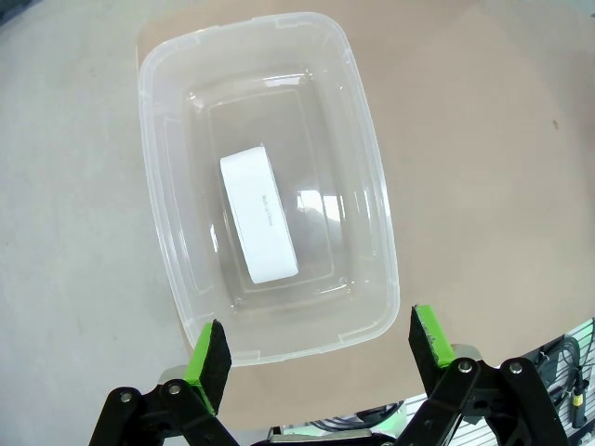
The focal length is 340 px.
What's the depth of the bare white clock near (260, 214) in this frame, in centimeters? Approximately 32.3 cm
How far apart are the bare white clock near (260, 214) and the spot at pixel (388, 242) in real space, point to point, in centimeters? Approximately 12.5 cm
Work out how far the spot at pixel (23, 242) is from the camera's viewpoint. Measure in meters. Approximately 1.119 m
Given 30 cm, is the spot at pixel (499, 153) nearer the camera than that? No
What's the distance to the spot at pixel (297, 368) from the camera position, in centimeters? Approximately 41.8 cm
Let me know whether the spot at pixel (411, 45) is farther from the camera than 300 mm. Yes
